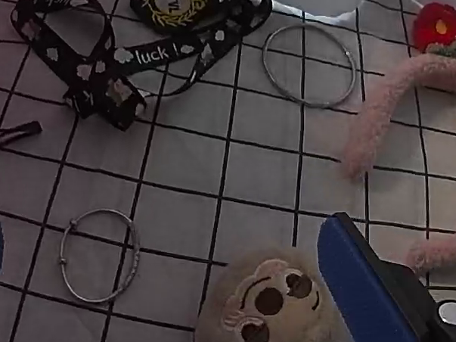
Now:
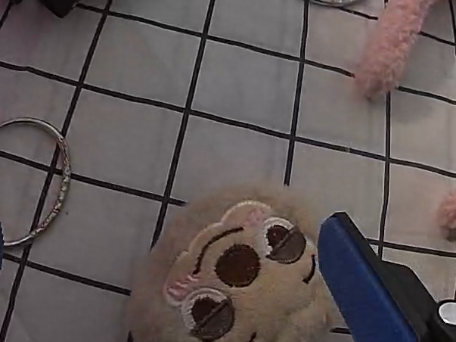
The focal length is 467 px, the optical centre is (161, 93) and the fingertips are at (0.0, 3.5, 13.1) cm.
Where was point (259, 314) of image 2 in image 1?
[285, 332]
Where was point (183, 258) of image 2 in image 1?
[232, 299]
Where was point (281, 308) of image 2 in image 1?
[299, 327]
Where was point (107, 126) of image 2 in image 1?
[163, 212]
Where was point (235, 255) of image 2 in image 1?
[266, 294]
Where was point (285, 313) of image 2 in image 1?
[302, 330]
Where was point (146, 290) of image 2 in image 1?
[209, 323]
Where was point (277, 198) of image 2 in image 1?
[290, 256]
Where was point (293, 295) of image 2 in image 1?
[306, 318]
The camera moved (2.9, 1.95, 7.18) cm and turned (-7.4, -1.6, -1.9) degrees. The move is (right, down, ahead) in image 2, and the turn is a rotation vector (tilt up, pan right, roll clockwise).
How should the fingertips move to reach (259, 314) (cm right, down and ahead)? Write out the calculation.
Same point in image 1: (285, 332)
Lens distortion: too large to triangulate
Estimated depth ≈ 12.5 cm
Right of the camera ≈ 2.9 cm
Down from the camera ≈ 6.5 cm
From the fingertips = (right, down, depth) - fingertips = (2.9, 6.5, 12.5) - (0.0, 3.5, 13.1) = (2.9, 3.0, -0.6) cm
Between the fingers? no
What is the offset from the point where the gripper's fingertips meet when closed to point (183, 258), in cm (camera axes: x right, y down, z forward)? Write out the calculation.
Same point in image 1: (232, 299)
Lens distortion: too large to triangulate
Estimated depth ≈ 13.7 cm
Right of the camera ≈ 0.7 cm
Down from the camera ≈ 5.1 cm
From the fingertips = (right, down, depth) - fingertips = (0.7, 5.1, 13.7) - (0.0, 3.5, 13.1) = (0.7, 1.6, 0.6) cm
Between the fingers? maybe
